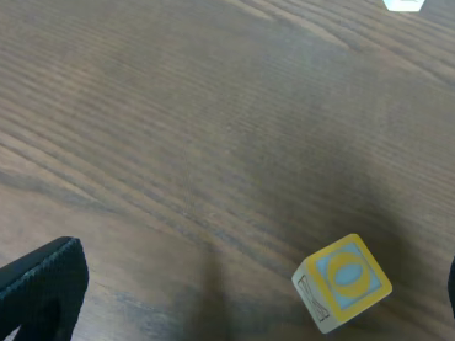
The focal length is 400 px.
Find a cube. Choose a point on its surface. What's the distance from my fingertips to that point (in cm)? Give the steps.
Where the fingertips would meet: at (261, 261), depth ~ 9.5 cm
Cube: at (340, 280), depth ~ 17.0 cm
Ahead = object depth - fingertip depth = 17.0 - 9.5 = 7.5 cm
Right of the fingertips ~ 3.3 cm
Down from the fingertips ~ 3.5 cm
Straight-line distance = sqrt(ahead**2 + right**2 + down**2) = sqrt(7.5**2 + 3.3**2 + 3.5**2) = 8.9 cm
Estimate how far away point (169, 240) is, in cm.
20.1
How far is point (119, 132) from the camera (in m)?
0.234
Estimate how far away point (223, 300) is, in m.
0.188
